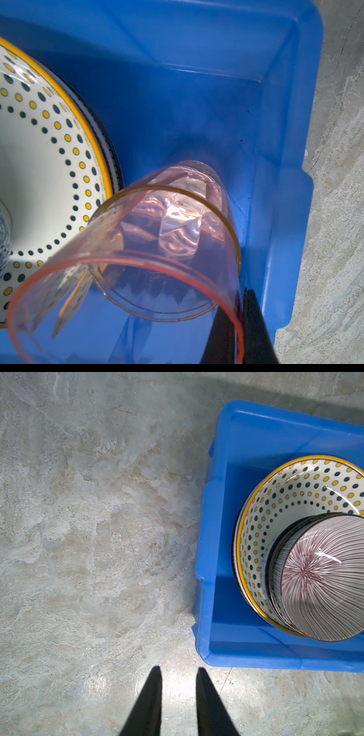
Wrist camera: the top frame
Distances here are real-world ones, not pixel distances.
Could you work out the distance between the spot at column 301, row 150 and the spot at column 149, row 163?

146 mm.

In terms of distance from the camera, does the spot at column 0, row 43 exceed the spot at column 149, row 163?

No.

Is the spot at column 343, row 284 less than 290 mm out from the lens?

Yes.

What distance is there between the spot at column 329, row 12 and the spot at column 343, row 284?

249 mm.

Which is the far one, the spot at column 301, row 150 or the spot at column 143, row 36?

The spot at column 143, row 36.

